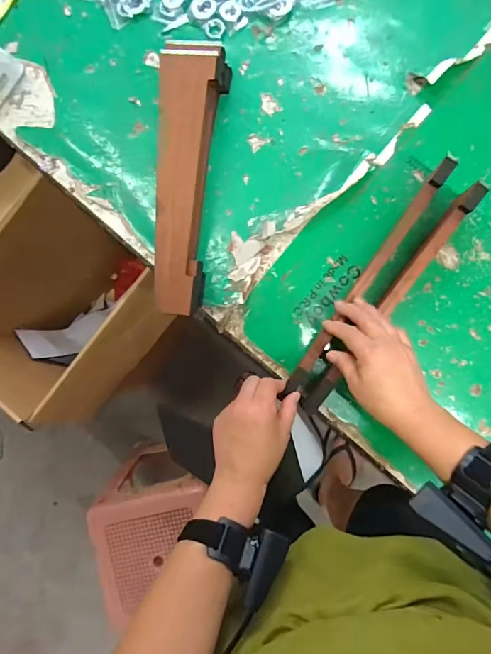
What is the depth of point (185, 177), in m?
0.530
